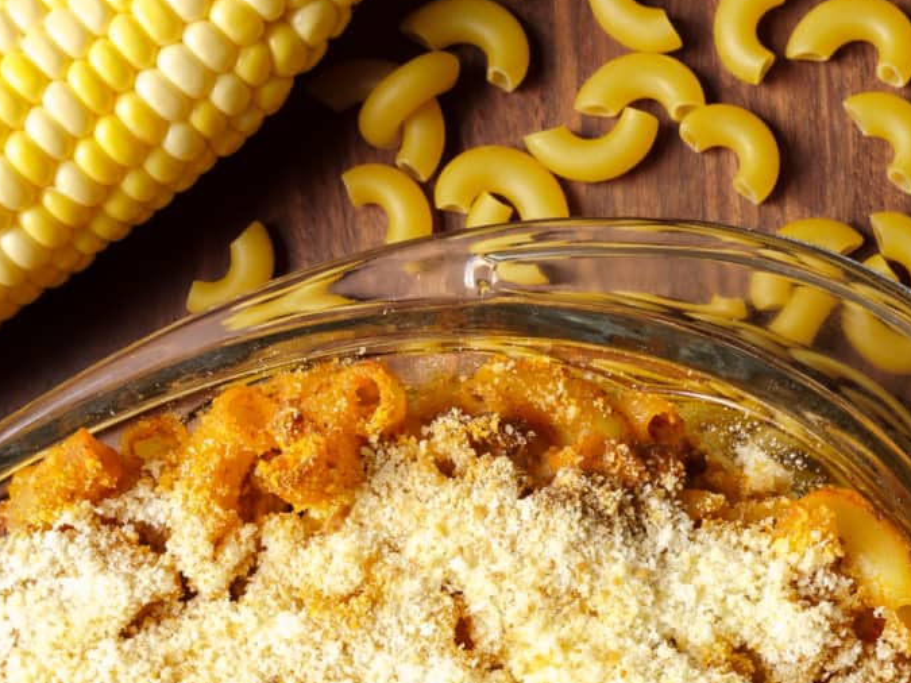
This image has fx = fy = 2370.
how long is the yellow pasta piece at 501,182 actually, not in the image
I need it in centimeters. A rough figure will do.
2 cm
